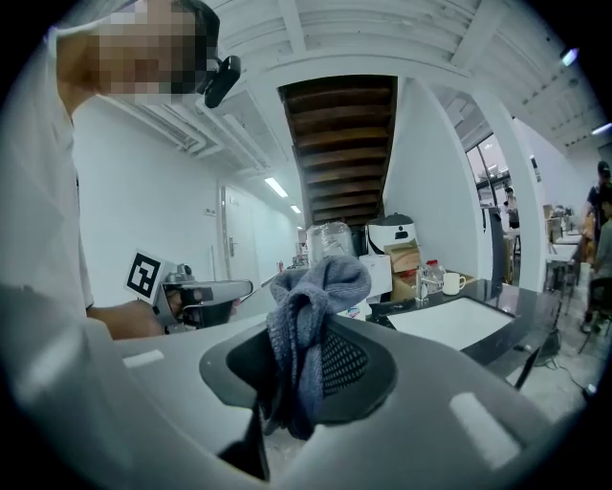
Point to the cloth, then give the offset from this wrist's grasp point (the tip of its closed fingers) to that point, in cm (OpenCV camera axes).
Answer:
(310, 330), offset (1.1, -0.1, -3.1)

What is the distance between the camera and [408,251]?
3.874 feet

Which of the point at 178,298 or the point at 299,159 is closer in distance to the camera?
the point at 178,298

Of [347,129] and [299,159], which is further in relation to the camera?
[299,159]

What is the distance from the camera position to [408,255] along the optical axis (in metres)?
1.170

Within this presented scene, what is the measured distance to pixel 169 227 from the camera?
1231 mm

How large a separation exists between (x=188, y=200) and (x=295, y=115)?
1646mm

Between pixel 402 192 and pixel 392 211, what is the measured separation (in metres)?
0.410

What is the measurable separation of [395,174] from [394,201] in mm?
393

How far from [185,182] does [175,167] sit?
232 mm

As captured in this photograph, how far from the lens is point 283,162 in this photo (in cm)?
248.4

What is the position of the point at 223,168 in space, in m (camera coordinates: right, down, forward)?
(-1.368, -1.235, 2.161)

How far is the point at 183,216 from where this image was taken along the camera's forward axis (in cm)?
141.0

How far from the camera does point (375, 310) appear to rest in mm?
554

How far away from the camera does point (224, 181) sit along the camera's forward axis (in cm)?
218.5

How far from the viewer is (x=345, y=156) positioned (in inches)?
67.19

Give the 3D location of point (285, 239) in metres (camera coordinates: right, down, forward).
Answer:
(-0.598, -0.032, 4.919)

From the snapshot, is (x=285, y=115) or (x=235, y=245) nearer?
(x=285, y=115)
